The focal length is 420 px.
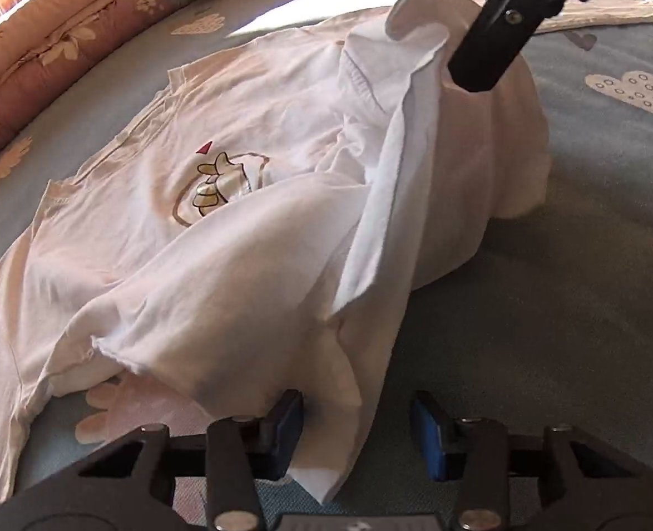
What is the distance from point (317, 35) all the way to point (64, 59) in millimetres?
599

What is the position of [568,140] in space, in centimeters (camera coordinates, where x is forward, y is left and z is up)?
(22.1, -14.9, 8.2)

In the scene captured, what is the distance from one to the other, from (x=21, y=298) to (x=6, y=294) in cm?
2.6

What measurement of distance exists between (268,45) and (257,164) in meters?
0.225

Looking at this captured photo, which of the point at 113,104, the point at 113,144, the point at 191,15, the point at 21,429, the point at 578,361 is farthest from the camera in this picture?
the point at 191,15

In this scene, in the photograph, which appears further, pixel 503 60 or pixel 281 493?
pixel 281 493

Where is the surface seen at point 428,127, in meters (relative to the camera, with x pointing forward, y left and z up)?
(0.127, -0.032, 0.045)

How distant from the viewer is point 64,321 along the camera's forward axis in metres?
0.247

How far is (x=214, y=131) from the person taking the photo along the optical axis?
32.8 centimetres

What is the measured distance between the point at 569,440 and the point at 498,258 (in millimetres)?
123

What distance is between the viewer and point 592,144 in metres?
0.214

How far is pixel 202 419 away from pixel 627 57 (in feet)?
1.391

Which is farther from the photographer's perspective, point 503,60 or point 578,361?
point 578,361

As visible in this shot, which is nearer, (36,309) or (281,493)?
(281,493)

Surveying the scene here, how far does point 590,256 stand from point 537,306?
4.3 centimetres

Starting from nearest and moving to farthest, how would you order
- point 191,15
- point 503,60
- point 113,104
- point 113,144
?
point 503,60, point 113,144, point 113,104, point 191,15

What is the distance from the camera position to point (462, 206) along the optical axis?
0.161 m

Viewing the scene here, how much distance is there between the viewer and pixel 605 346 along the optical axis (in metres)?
0.147

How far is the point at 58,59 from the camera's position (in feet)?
2.070

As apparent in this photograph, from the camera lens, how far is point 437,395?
0.158 metres

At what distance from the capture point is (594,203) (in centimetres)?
19.0

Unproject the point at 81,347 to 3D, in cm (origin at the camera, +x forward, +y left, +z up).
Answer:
(20.8, 14.3, -4.4)

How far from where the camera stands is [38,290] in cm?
28.1
